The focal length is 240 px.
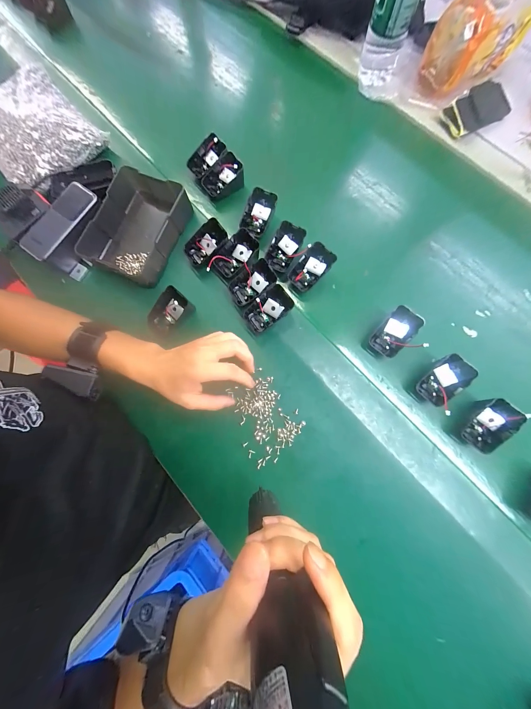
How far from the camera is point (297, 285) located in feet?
1.238

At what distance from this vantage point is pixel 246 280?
0.362m

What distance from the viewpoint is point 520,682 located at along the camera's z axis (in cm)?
27.8

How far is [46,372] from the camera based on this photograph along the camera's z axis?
291 millimetres

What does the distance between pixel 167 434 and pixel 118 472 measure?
6.9 cm

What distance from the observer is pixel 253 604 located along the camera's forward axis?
5.03 inches

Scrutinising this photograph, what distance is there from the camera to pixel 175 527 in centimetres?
43.7

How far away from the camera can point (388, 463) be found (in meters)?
0.330

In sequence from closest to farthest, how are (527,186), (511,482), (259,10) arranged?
1. (511,482)
2. (527,186)
3. (259,10)

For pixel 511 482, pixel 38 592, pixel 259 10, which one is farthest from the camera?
pixel 259 10

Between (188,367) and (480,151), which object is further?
(480,151)

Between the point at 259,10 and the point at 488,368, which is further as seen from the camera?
the point at 259,10

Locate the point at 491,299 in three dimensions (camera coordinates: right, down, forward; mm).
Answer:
(346, -84, 369)

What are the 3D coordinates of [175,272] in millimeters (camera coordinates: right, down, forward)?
(-149, -136, 399)

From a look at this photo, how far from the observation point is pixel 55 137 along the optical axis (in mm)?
388

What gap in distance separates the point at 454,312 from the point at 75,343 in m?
0.525

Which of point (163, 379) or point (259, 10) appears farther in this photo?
point (259, 10)

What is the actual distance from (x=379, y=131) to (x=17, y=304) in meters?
0.690

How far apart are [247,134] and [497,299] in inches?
30.67

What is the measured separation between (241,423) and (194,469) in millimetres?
92

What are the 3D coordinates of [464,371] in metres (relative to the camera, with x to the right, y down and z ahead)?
(0.263, 0.022, 0.318)

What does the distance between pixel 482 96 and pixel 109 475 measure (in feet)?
2.636

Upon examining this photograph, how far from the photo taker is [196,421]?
34.4 cm
